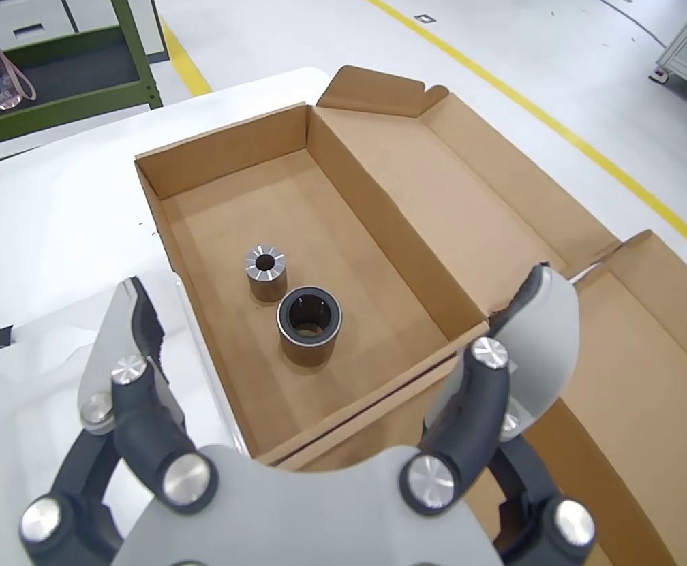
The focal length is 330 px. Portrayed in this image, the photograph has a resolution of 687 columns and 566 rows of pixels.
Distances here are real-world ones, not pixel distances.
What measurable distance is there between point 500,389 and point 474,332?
0.194 meters

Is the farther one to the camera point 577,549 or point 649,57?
point 649,57

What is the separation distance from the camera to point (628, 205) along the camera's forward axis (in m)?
1.251

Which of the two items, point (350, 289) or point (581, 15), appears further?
point (581, 15)

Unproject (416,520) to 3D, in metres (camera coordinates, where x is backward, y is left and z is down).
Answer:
(-0.057, -0.012, 0.040)

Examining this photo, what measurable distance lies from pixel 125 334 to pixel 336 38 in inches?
80.10

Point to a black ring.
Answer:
[311, 325]

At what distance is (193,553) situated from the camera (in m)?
0.051

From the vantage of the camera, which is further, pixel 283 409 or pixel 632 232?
pixel 632 232

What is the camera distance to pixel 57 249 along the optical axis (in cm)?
33.5

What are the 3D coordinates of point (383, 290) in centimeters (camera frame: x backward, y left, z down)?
(-34.6, -4.1, 0.7)

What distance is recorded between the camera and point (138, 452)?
68 millimetres

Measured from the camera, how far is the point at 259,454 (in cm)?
26.8

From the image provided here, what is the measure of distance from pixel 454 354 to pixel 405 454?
0.689ft

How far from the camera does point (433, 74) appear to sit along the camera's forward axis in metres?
1.545

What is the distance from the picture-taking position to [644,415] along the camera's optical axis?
26.5 centimetres

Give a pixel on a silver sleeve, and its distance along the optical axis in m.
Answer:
(264, 274), 0.288 m

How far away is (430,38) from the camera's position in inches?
67.74

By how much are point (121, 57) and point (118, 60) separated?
0.014 m
